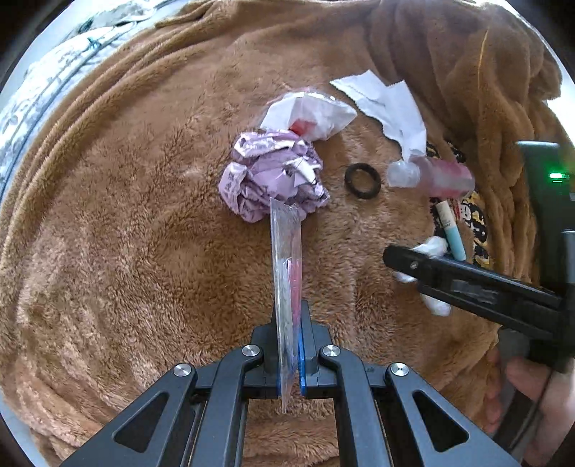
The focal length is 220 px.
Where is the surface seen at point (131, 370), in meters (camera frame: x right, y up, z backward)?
(-0.114, -0.089, -0.113)

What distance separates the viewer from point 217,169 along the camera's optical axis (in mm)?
156

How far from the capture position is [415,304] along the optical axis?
0.169 metres

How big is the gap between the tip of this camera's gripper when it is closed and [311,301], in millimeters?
25

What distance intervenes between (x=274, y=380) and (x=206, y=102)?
22.4cm

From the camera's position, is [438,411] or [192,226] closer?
[438,411]

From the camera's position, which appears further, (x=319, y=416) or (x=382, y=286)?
(x=382, y=286)

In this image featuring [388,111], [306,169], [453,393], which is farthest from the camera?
[388,111]

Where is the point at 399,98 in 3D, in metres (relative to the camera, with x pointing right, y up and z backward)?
(0.141, 0.192, -0.209)

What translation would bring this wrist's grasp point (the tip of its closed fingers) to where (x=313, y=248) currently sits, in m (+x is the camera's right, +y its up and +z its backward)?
(0.018, 0.035, -0.028)

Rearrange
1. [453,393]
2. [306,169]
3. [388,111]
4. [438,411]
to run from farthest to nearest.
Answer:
[388,111] > [453,393] > [306,169] > [438,411]

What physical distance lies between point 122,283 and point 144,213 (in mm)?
55

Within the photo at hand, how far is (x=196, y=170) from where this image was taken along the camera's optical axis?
0.501 ft

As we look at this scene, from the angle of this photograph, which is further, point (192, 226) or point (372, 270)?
point (372, 270)

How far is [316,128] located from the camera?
0.158 metres

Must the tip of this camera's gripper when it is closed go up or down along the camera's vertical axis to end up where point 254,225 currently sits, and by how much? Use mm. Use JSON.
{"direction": "up", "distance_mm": 51}

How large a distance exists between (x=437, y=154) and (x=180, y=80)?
0.331 m

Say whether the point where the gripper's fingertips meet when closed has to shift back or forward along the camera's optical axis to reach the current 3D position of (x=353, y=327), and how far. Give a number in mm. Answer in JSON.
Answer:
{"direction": "forward", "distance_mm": 21}

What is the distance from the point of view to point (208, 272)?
5.52 inches

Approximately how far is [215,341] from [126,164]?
0.163 meters

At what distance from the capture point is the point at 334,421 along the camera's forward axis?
12.8 cm

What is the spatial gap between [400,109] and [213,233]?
0.262 meters

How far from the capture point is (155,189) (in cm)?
14.4

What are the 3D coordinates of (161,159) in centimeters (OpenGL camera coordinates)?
(-10.4, 7.3, -14.9)

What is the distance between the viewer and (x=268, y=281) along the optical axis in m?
0.147

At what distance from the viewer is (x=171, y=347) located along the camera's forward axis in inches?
4.88

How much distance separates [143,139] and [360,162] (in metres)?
0.204
